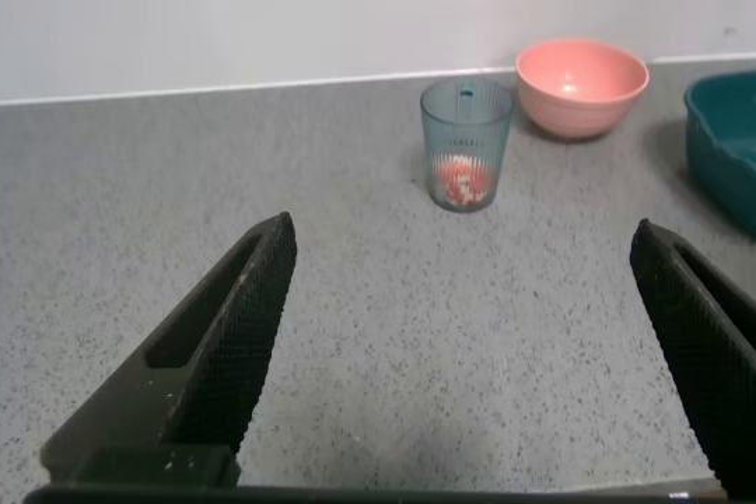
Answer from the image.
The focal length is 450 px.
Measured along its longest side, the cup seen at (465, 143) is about 0.13 m.
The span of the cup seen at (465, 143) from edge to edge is 0.08 m.
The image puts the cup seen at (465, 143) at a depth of 0.40 m.
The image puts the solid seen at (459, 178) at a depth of 0.43 m.
